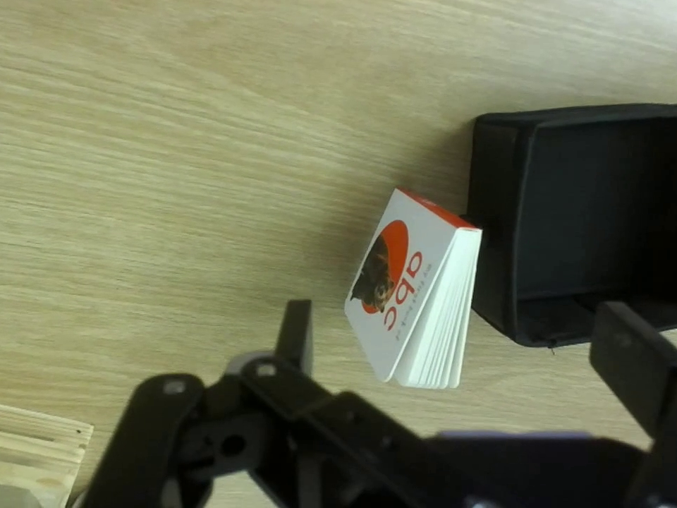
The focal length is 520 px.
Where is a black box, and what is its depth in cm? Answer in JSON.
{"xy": [618, 188], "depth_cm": 37.0}
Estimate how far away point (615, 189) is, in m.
0.370
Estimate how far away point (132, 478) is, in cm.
8.3
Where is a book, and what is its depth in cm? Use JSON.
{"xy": [407, 300], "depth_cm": 27.0}
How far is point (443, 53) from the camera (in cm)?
32.1
